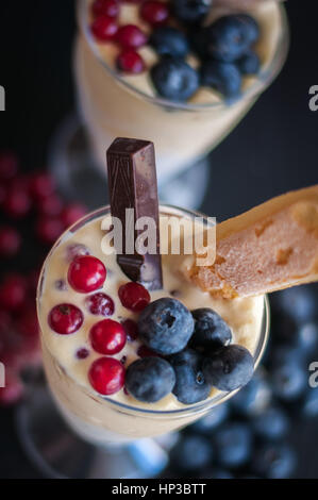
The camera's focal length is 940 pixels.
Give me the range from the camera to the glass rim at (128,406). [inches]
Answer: About 9.9 inches.
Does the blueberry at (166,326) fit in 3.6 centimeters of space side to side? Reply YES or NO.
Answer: YES.
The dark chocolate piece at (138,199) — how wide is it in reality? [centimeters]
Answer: 1.2 centimeters, roughly.
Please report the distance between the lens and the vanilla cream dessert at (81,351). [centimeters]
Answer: Roughly 25.7 centimeters from the viewpoint.
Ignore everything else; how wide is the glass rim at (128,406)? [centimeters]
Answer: 6.3 centimeters or so.
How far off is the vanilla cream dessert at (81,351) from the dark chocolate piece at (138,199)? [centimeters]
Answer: I get 4.5 centimeters.
